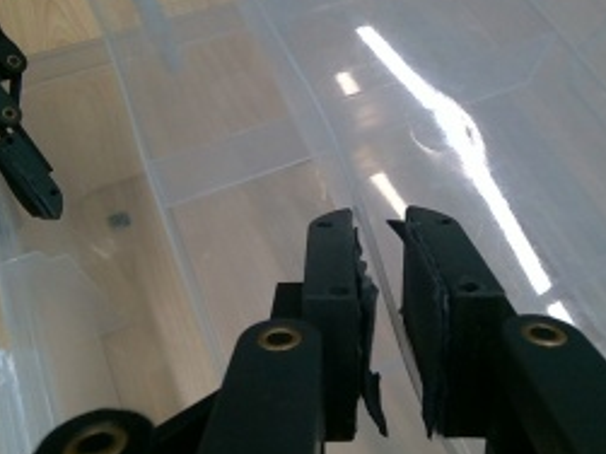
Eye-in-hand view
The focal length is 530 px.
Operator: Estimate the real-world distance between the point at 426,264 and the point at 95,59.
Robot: 9.0 inches.
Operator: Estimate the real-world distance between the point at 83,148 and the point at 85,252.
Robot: 2.9 inches.
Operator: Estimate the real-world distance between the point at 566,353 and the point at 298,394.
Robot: 1.3 inches.
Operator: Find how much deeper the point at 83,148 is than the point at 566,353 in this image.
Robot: 11.1 inches.
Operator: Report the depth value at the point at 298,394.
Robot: 2.3 inches.
